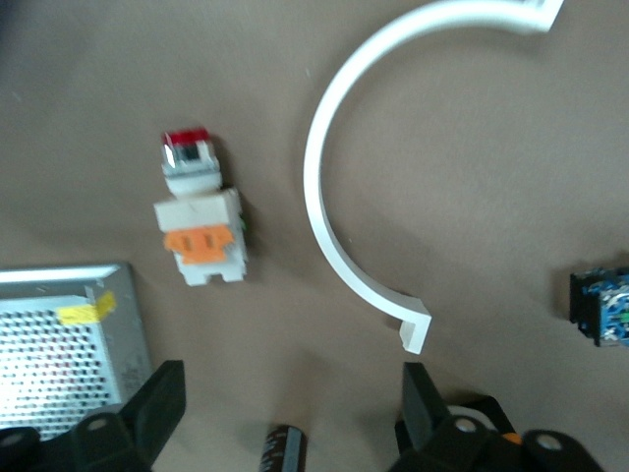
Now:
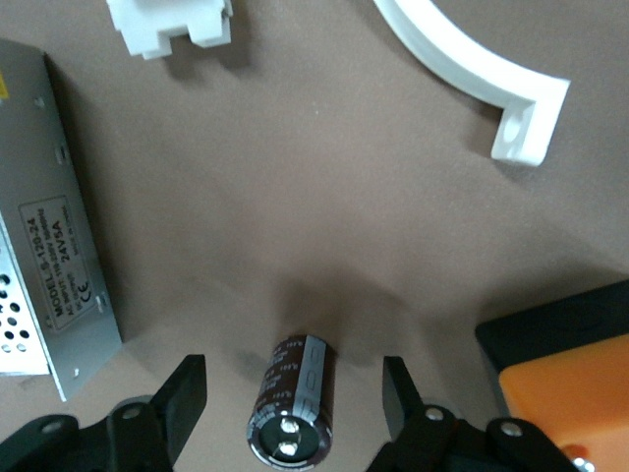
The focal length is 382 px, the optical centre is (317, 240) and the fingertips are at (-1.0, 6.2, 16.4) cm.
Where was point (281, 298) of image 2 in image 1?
[273, 401]
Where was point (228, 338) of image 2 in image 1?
[238, 426]
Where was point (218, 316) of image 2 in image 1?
[232, 413]
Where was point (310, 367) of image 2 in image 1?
[290, 454]
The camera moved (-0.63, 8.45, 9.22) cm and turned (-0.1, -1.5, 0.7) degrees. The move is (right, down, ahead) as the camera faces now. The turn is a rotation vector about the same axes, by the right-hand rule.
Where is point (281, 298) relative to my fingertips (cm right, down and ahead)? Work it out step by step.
Match in image 1: (273, 401)
Lens distortion: small
Corrected for the turn = (273, 401) rotated by (0.1, 1.5, -0.7) degrees = (285, 400)
Shift in y = 400 − 298 = 102 px
Pixels from centre = 400 − 240 = 160 px
Depth = (focal length × move down − pixels from centre × move ahead) / shift = (382 × 8.45 − 160 × 9.22) / 102 = (3227.9 − 1475.2) / 102 = 1752.7 / 102 = 17.2 cm
Right of the camera = (x − centre x) × depth / focal length = (281 − 317) × 17.2 / 382 = -1.6 cm
Down from the camera = (y − centre y) × depth / focal length = (298 − 240) × 17.2 / 382 = 2.6 cm
Offset = (right, down, depth) − fingertips = (-1.6, 2.6, 17.2) − (-1.0, 6.2, 16.4) = (-0.6, -3.6, 0.8) cm
Would the fingertips close on that exact spot? no
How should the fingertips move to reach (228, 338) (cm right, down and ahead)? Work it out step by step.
Match in image 1: (238, 426)
Lens distortion: small
Corrected for the turn = (238, 426) rotated by (0.1, 1.5, -0.7) degrees = (251, 425)
Shift in y = 425 − 338 = 87 px
Pixels from centre = 425 − 240 = 185 px
Depth = (focal length × move down − pixels from centre × move ahead) / shift = (382 × 8.45 − 185 × 9.22) / 87 = (3227.9 − 1705.7) / 87 = 1522.2 / 87 = 17.5 cm
Right of the camera = (x − centre x) × depth / focal length = (228 − 317) × 17.5 / 382 = -4.1 cm
Down from the camera = (y − centre y) × depth / focal length = (338 − 240) × 17.5 / 382 = 4.5 cm
Offset = (right, down, depth) − fingertips = (-4.1, 4.5, 17.5) − (-1.0, 6.2, 16.4) = (-3.1, -1.7, 1.1) cm
Would the fingertips close on that exact spot? maybe
